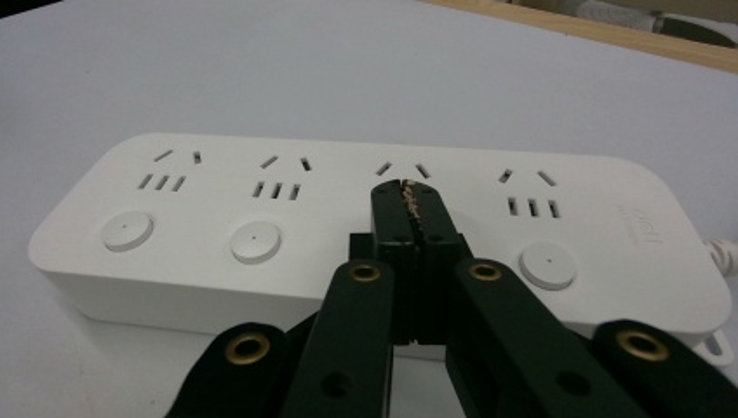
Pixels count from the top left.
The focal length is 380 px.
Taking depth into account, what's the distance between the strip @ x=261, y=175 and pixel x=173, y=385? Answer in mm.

About 71 millimeters.

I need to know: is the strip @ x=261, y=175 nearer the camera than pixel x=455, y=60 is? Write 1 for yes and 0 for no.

1

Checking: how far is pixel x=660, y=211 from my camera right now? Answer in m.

About 0.116 meters.

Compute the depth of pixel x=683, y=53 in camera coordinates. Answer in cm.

About 29.2 centimeters.

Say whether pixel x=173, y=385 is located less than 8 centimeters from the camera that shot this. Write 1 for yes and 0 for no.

0

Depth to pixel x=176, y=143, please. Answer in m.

About 0.147 meters.

